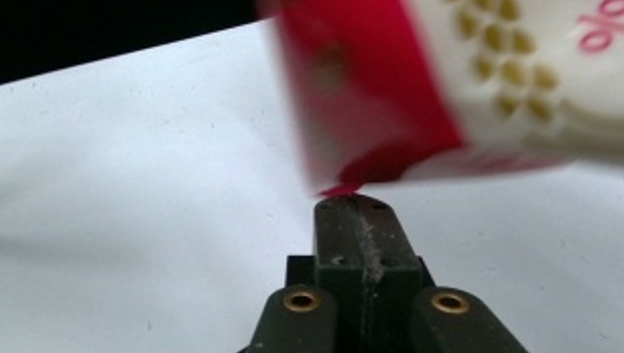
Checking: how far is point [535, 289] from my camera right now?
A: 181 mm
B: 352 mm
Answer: A
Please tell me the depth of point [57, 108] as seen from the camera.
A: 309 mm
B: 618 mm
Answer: A
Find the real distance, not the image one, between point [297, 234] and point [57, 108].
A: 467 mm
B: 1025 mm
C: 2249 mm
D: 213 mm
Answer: D
